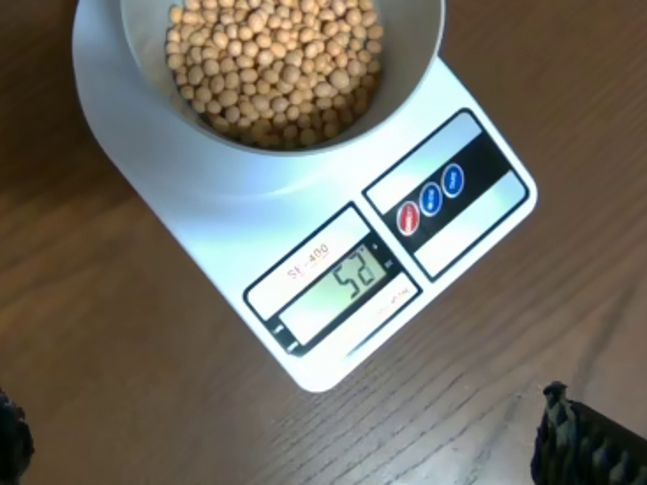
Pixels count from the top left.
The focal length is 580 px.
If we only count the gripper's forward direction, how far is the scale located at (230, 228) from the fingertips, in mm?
160 mm

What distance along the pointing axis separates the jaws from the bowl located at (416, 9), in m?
0.171 m

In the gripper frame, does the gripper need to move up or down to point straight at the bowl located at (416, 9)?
Up

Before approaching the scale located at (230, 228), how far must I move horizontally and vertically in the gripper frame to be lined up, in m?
Left 0.025 m, down 0.039 m

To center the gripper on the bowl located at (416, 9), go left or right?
Right

